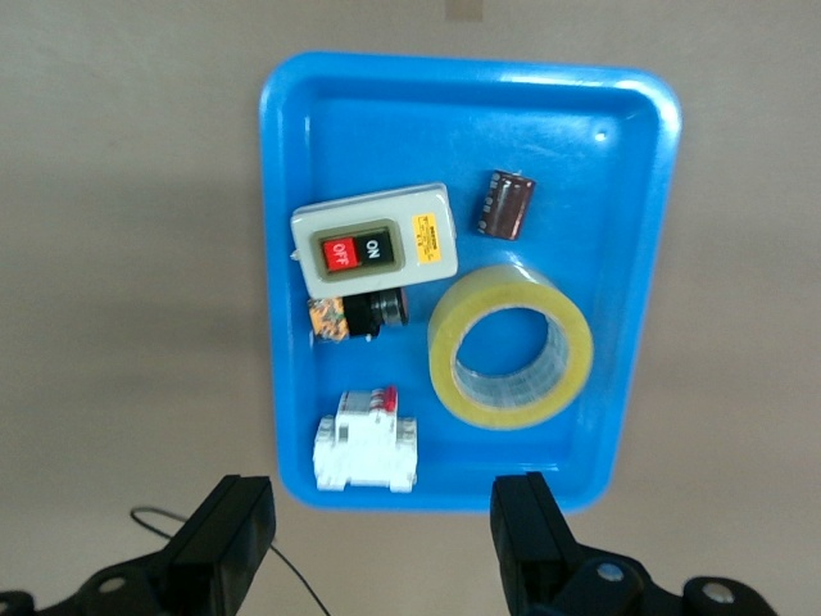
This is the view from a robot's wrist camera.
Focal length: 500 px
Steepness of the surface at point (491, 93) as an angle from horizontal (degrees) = 63°
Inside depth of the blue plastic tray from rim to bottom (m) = 0.029 meters
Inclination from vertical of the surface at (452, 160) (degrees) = 90°
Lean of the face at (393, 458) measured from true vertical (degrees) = 87°
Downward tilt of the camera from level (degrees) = 72°
